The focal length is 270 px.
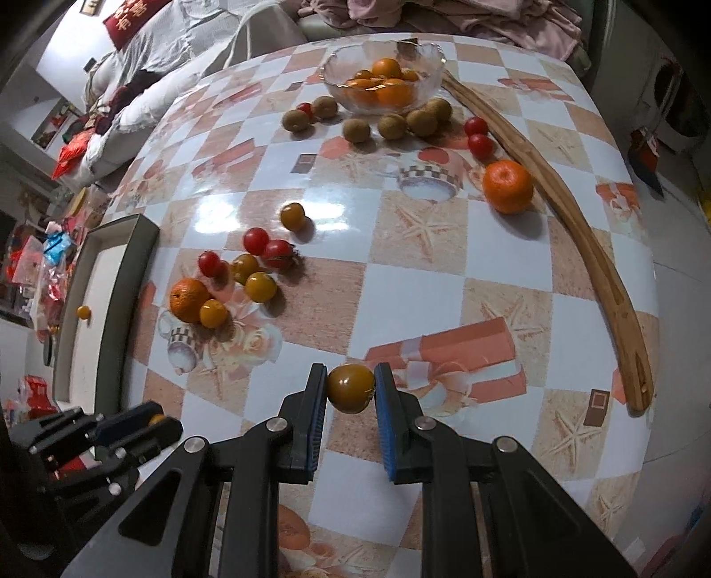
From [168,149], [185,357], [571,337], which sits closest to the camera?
[571,337]

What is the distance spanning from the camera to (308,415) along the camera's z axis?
0.267ft

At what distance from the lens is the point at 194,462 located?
0.179ft

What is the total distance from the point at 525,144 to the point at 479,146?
48 millimetres

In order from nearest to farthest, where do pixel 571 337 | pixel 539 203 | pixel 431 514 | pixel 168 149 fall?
1. pixel 431 514
2. pixel 571 337
3. pixel 539 203
4. pixel 168 149

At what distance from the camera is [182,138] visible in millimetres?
322

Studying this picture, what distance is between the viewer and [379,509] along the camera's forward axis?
0.458 feet

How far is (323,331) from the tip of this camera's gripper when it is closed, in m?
0.057

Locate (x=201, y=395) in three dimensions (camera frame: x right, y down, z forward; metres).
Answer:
(-0.120, 0.075, 0.191)

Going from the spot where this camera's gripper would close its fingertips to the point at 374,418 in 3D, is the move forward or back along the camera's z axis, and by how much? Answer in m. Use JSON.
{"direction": "forward", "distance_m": 0.029}

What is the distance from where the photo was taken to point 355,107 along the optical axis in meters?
0.211

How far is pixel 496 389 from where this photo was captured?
144mm

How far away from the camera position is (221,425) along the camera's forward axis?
0.592 ft

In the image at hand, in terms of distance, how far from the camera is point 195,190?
262mm

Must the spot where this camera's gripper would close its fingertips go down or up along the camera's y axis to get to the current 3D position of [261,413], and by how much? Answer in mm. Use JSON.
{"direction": "down", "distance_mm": 41}

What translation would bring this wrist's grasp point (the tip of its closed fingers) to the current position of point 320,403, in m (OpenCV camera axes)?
(-0.011, -0.002, -0.039)

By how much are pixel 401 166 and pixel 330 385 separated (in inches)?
7.07

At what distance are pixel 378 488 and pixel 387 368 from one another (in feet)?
0.312

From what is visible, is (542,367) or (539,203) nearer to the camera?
(542,367)

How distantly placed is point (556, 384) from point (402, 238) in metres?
0.146

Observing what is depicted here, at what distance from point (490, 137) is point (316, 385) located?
245 millimetres

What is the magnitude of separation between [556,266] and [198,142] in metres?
0.440

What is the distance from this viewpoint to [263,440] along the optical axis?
0.067 metres

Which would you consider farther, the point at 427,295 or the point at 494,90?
the point at 494,90

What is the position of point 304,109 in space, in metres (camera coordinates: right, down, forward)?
(-0.046, -0.203, 0.231)

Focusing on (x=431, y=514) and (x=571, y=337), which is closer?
(x=431, y=514)

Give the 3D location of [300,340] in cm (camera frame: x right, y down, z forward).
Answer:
(-3.3, 2.5, 18.3)
